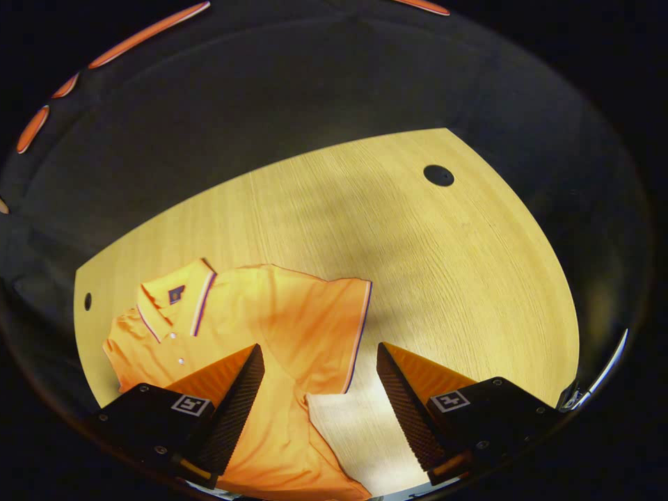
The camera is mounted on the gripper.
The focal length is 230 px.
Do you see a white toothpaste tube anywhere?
No.

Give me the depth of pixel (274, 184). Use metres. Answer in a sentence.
Measured from the camera, pixel (274, 184) is 0.350m away.

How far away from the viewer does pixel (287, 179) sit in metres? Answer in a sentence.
The photo places pixel (287, 179) at a depth of 0.351m.

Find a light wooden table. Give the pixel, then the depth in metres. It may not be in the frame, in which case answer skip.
(423, 277), 0.262m

